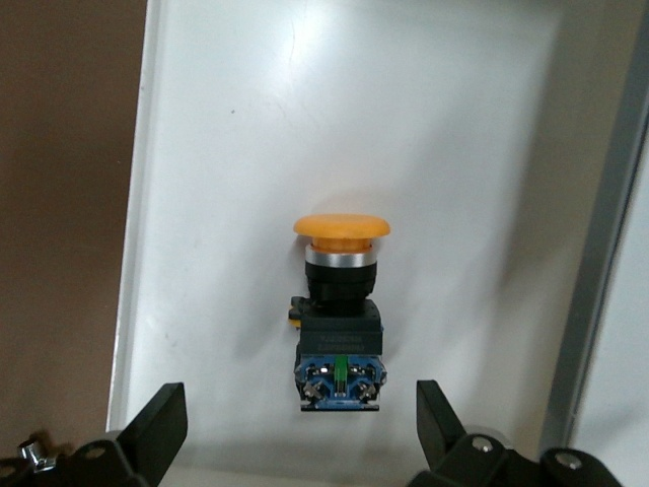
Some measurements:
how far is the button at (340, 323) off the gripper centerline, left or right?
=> For the button at (340, 323): 16 millimeters to the right.
